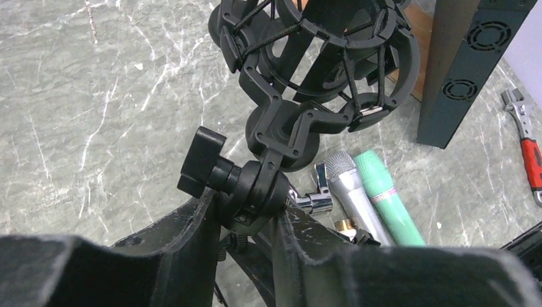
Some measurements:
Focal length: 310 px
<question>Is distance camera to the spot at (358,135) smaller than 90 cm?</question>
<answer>yes</answer>
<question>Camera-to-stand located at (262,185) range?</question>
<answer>12.3 cm</answer>
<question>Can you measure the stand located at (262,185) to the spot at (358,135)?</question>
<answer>39.9 cm</answer>
